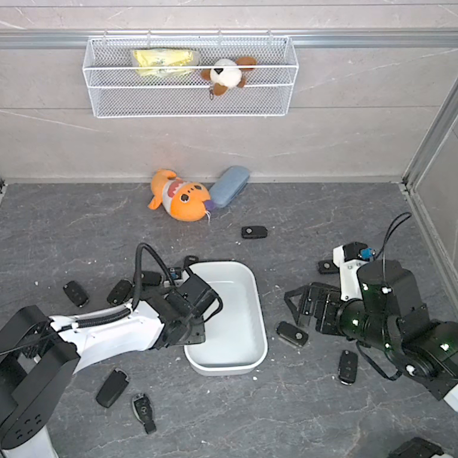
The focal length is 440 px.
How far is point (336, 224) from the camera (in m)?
1.14
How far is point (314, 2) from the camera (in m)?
0.89
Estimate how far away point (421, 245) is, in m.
1.10
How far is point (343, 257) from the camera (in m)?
0.69
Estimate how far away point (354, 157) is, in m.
1.20
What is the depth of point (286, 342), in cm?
92.8
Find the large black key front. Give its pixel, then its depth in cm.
(114, 386), 86.6 cm
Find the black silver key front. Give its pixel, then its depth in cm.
(142, 409), 83.1 cm
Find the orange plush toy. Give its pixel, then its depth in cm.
(182, 200), 107.4 cm
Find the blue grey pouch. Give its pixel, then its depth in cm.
(231, 182), 119.7 cm
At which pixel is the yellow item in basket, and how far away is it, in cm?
(148, 62), 85.6 cm
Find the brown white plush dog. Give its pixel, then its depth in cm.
(226, 73), 87.2 cm
